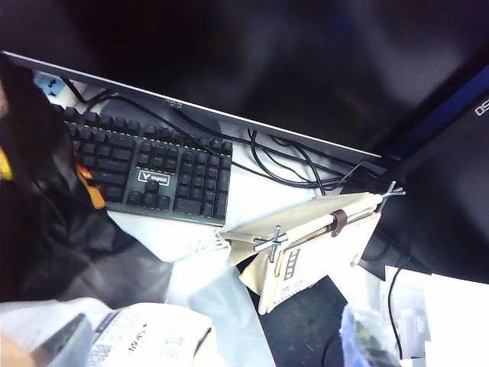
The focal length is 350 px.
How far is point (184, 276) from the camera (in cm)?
48.7
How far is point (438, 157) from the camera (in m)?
0.435
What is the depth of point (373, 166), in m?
0.638
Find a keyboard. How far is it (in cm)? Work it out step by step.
Position in the image: (148, 171)
Endpoints: (129, 212), (146, 125)
Size in pixels = sqrt((146 - 129)^2 + (212 - 125)^2) = 89 px
Physical size: about 13.4 cm
Depth = focal length * physical size / size in pixels = 350 * 13.4 / 89 = 52.7 cm
